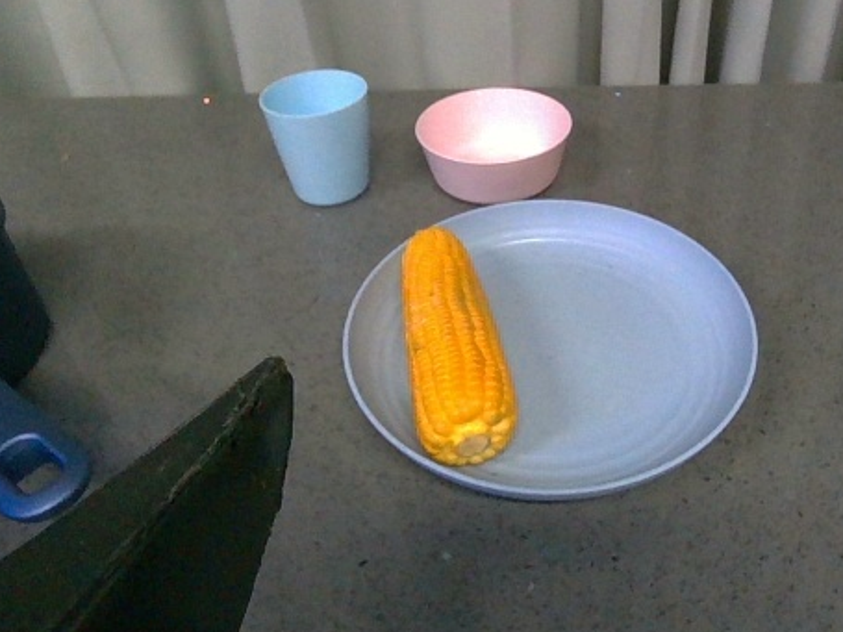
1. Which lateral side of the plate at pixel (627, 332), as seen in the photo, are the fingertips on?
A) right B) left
B
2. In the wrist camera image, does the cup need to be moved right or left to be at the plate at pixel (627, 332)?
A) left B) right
B
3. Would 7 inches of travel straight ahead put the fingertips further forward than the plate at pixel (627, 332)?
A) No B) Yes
A
